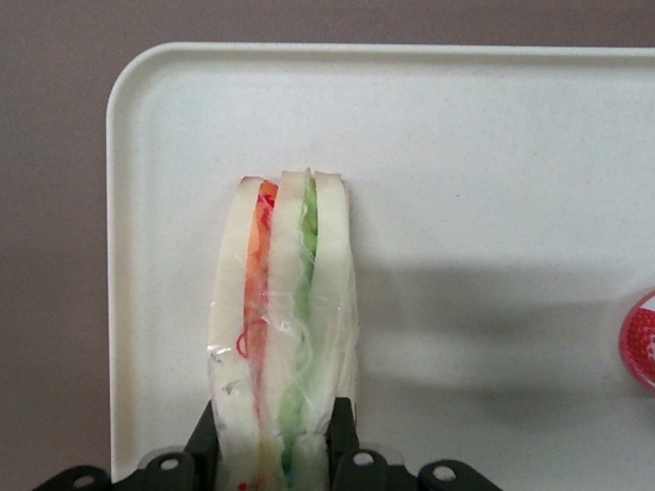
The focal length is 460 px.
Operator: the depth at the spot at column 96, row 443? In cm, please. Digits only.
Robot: 23.4
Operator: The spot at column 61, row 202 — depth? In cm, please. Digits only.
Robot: 22.2
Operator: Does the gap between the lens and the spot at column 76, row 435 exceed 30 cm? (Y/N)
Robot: N
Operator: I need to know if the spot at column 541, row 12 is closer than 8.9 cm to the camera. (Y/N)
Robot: N
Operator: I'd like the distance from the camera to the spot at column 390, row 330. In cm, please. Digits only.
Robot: 21.1
